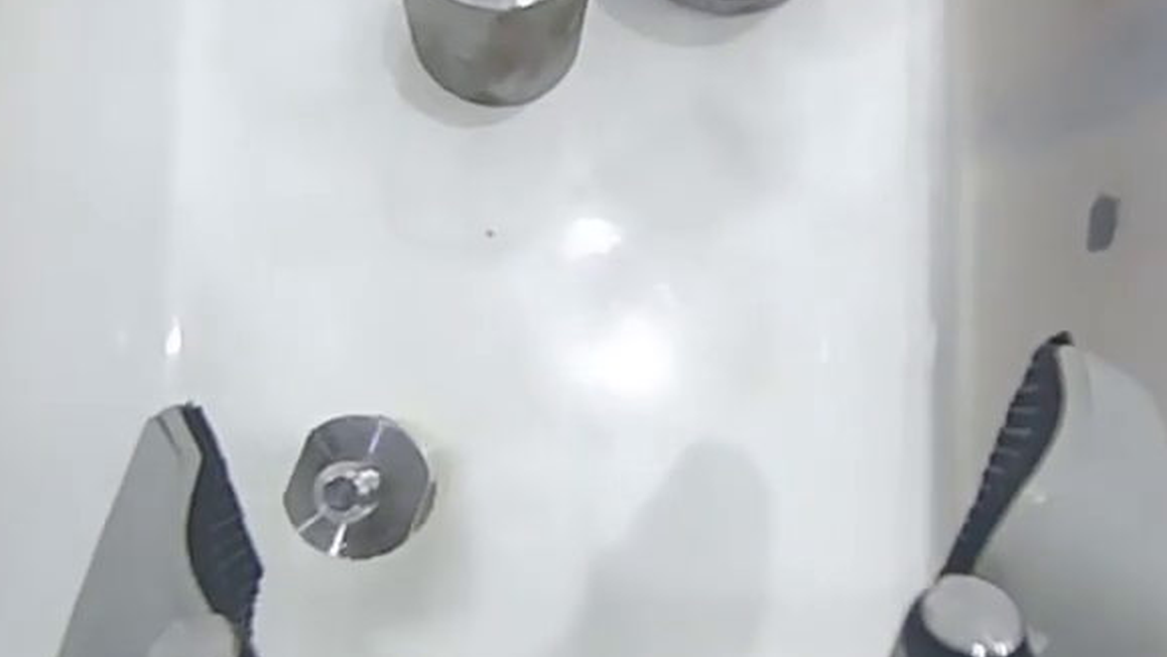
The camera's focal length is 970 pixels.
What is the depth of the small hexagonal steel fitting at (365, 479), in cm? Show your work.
Real span ≈ 2.5 cm
Edges: (329, 553), (395, 422)
Span in the image = √((395 − 329)² + (553 − 422)²) = 147 px
Distance = focal length × real span ÷ span in the image = 970 × 2.5 ÷ 147 = 16.5 cm
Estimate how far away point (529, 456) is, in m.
0.214
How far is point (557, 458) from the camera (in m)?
0.215
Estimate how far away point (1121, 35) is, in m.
0.167
